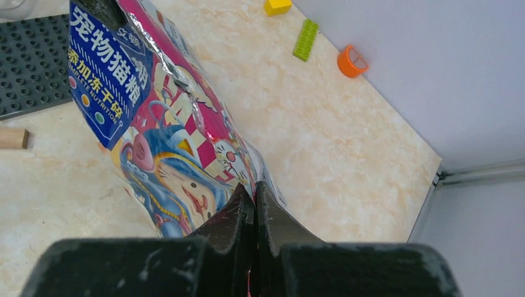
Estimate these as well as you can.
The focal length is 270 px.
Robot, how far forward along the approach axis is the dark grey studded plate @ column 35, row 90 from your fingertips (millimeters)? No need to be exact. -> 209 millimeters.
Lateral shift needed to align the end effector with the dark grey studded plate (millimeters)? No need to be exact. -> Left by 298 millimeters.
